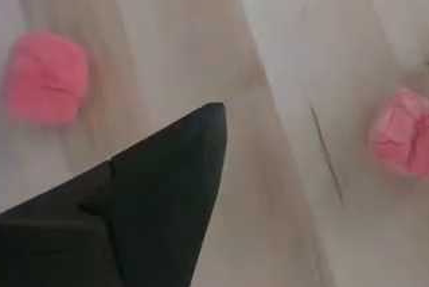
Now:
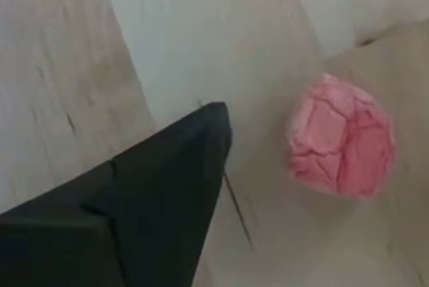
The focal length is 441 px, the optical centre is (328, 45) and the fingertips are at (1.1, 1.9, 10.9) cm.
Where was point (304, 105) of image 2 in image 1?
[386, 108]
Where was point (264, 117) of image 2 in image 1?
[355, 116]
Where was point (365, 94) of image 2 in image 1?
out of view
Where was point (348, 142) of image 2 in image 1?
[417, 136]
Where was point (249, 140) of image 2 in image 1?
[344, 132]
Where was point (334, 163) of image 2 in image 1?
[406, 151]
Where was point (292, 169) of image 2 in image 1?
[376, 153]
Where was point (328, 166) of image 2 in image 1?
[401, 153]
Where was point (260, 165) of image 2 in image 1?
[353, 149]
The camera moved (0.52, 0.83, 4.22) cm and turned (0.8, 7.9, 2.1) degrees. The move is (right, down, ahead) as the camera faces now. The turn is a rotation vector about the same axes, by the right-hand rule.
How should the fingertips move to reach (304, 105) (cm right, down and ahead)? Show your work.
Same point in image 1: (386, 108)
Lens distortion: small
Corrected for the turn = (386, 108) rotated by (-0.8, -7.9, -2.1) degrees = (327, 113)
Shift in x = 327 - 304 = 23 px
Pixels from centre = 327 - 328 = -1 px
Depth = (focal length * move right - pixels from centre * move ahead) / shift = (441 * 0.52 - (-1) * 4.22) / 23 = (229.32 - (-4.22)) / 23 = 233.54 / 23 = 10.2 cm
Right of the camera = (x - centre x) * depth / focal length = (304 - 328) * 10.2 / 441 = -0.6 cm
Down from the camera = (y - centre y) * depth / focal length = (105 - 45) * 10.2 / 441 = 1.4 cm
From the fingertips = (right, down, depth) - fingertips = (-0.6, 1.4, 10.2) - (1.1, 1.9, 10.9) = (-1.7, -0.5, -0.7) cm
Between the fingers? yes
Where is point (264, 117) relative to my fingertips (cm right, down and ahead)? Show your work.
Same point in image 1: (355, 116)
Lens distortion: small
Corrected for the turn = (355, 116) rotated by (-0.8, -7.9, -2.1) degrees = (297, 122)
Shift in x = 297 - 264 = 33 px
Pixels from centre = 297 - 328 = -31 px
Depth = (focal length * move right - pixels from centre * move ahead) / shift = (441 * 0.52 - (-31) * 4.22) / 33 = (229.32 - (-130.82)) / 33 = 360.14 / 33 = 10.9 cm
Right of the camera = (x - centre x) * depth / focal length = (264 - 328) * 10.9 / 441 = -1.6 cm
Down from the camera = (y - centre y) * depth / focal length = (117 - 45) * 10.9 / 441 = 1.8 cm
From the fingertips = (right, down, depth) - fingertips = (-1.6, 1.8, 10.9) - (1.1, 1.9, 10.9) = (-2.7, -0.1, 0.0) cm
Between the fingers? maybe
